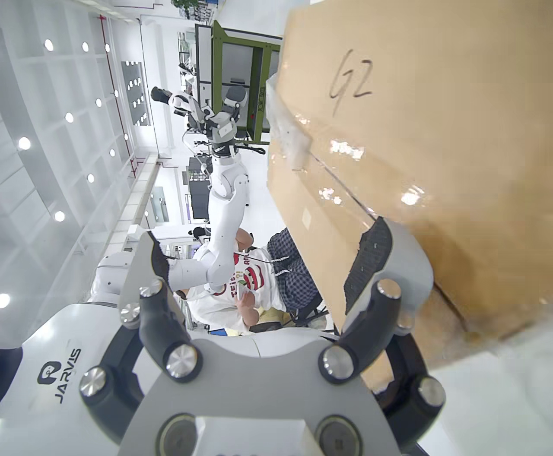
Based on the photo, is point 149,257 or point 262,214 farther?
point 262,214

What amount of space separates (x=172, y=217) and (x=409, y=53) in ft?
21.572

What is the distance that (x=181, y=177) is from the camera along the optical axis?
18.756 feet

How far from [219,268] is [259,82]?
4.420 ft

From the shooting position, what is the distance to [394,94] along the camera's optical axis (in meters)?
0.107

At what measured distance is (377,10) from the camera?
110mm

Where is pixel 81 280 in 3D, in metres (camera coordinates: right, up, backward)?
(-3.886, -1.229, -4.187)

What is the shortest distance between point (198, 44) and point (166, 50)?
5.148 m

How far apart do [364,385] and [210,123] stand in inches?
20.27

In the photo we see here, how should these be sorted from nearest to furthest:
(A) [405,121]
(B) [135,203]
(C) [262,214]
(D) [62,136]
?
(A) [405,121] < (C) [262,214] < (D) [62,136] < (B) [135,203]

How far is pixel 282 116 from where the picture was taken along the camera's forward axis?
26.8 cm

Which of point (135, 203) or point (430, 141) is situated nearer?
point (430, 141)

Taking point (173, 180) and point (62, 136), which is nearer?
point (62, 136)

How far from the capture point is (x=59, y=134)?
3.867 metres

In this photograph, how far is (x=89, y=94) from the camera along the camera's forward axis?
4.571 m

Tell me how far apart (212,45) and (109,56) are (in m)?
6.241

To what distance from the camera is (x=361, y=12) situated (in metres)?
0.122

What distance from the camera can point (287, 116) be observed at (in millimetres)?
253

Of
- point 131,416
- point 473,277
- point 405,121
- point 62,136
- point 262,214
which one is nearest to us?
point 131,416

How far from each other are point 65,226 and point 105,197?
120.0 cm

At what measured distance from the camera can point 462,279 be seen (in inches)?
3.30

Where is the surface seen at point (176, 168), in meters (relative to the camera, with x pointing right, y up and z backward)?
(-2.528, 1.472, -5.723)

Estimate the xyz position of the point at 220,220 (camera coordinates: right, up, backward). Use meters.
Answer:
(-0.141, 0.001, -0.622)
